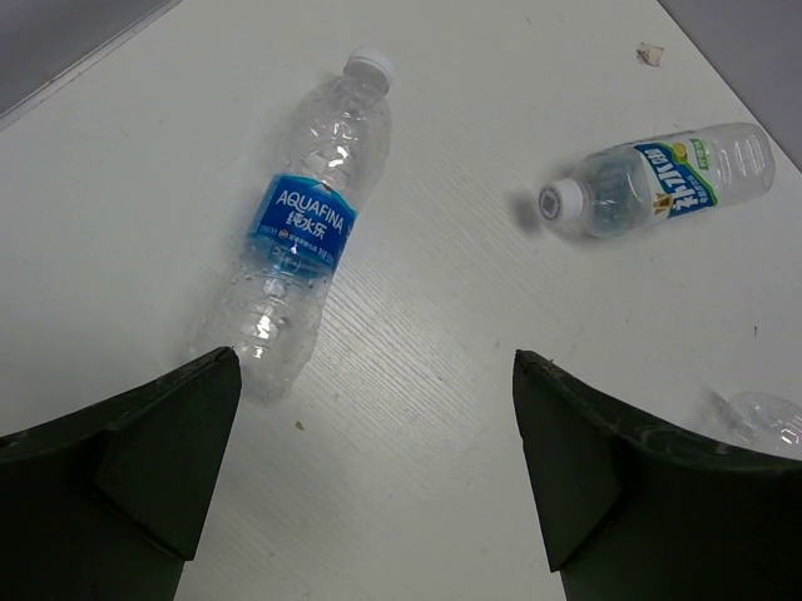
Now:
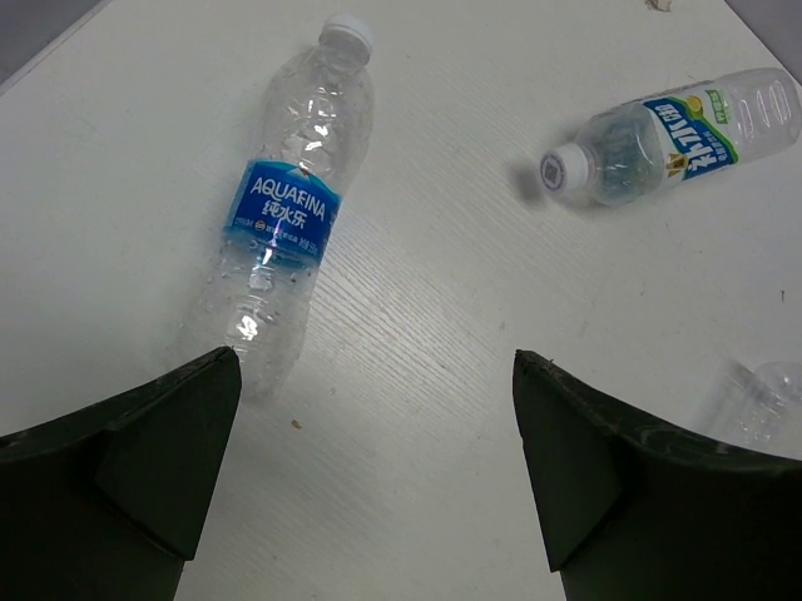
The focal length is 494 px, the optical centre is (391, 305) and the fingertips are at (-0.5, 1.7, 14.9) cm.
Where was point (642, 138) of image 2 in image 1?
[632, 177]
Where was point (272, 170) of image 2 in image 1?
[297, 184]
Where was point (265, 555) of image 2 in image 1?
[262, 552]
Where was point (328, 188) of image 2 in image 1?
[347, 204]
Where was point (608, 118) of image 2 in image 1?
[602, 158]
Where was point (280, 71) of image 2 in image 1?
[307, 96]
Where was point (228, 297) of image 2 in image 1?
[249, 298]
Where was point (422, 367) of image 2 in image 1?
[421, 378]
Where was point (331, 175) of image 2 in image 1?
[346, 194]
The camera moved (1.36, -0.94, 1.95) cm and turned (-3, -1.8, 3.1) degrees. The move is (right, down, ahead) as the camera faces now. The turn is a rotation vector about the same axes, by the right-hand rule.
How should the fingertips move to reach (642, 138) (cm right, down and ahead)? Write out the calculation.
Same point in image 1: (632, 177)
Lens distortion: small
With the camera's turn undone = (632, 177) rotated by (3, 1.8, -3.1) degrees = (647, 133)
Parallax in x = 647 − 642 = 5 px, too small to triangulate
Depth ≈ 30.8 cm
Right of the camera ≈ 15.8 cm
Down from the camera ≈ -10.5 cm
Offset = (right, down, depth) − fingertips = (15.8, -10.5, 30.8) − (-0.5, 1.7, 14.9) = (16.3, -12.2, 15.9) cm
If I closed now, would that point be between the fingertips? no
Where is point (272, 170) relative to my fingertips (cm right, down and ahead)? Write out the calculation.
Same point in image 1: (297, 184)
Lens distortion: small
With the camera's turn undone = (297, 184) rotated by (3, 1.8, -3.1) degrees = (305, 162)
Parallax in x = 305 − 272 = 33 px
Pixels from centre = 305 − 391 = -86 px
Depth = (focal length × move right − pixels from centre × move ahead) / parallax = (494 × 1.36 − (-86) × 1.95) / 33 = (671.84 − (-167.7)) / 33 = 839.54 / 33 = 25.4 cm
Right of the camera = (x − centre x) × depth / focal length = (272 − 391) × 25.4 / 494 = -6.1 cm
Down from the camera = (y − centre y) × depth / focal length = (170 − 305) × 25.4 / 494 = -6.9 cm
Offset = (right, down, depth) − fingertips = (-6.1, -6.9, 25.4) − (-0.5, 1.7, 14.9) = (-5.6, -8.6, 10.5) cm
If I closed now, would that point be between the fingertips? no
